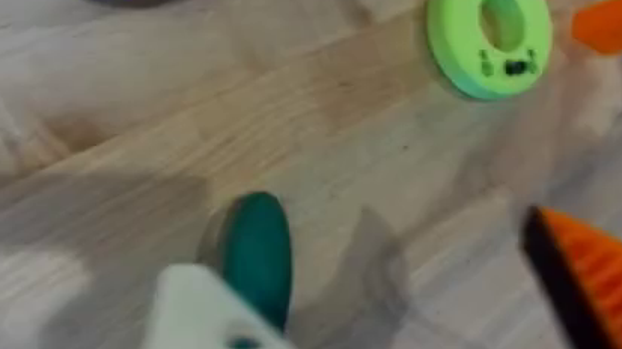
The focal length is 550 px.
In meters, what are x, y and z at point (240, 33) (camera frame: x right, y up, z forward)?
(-0.036, 0.071, 0.283)

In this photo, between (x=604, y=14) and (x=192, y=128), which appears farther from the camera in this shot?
(x=604, y=14)

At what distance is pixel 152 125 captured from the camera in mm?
255

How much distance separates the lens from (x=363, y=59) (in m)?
0.316

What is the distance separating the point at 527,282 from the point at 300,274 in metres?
0.163

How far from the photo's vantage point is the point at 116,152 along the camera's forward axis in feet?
0.808

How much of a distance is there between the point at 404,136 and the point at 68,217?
0.187m

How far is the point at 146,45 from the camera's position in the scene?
259mm

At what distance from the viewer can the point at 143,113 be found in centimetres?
25.4

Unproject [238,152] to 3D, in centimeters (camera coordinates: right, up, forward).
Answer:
(-3.6, 1.1, 27.4)

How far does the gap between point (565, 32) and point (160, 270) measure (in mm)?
323

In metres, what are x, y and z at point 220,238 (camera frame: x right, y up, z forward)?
(-0.044, -0.031, 0.264)

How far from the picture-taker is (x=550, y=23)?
15.50 inches

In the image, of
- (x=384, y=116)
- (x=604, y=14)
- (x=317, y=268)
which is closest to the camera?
(x=317, y=268)

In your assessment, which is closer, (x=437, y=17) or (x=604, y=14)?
(x=437, y=17)

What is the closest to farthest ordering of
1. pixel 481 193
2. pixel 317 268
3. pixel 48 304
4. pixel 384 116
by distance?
pixel 48 304
pixel 317 268
pixel 384 116
pixel 481 193

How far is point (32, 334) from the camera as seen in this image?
0.220m

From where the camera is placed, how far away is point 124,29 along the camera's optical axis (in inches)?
10.04

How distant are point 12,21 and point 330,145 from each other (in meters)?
0.161

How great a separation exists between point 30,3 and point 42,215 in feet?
0.304

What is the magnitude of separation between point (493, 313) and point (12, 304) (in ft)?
0.873

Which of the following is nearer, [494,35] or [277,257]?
[277,257]

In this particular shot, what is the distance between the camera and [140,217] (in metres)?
0.247
